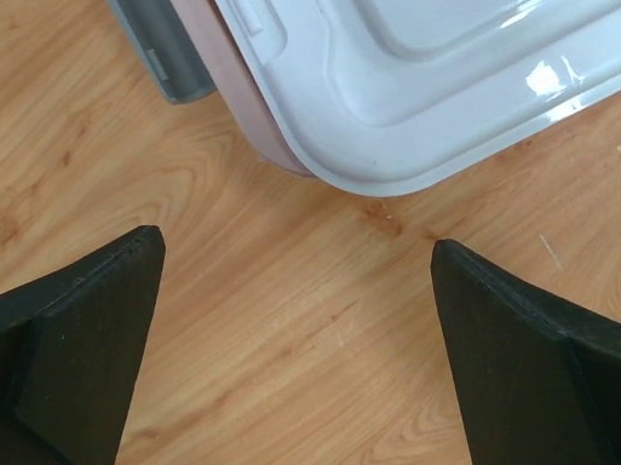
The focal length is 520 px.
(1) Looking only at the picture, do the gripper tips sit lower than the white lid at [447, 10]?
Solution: Yes
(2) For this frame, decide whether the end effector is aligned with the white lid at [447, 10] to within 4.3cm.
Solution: No
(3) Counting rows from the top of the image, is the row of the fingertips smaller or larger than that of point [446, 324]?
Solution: Smaller
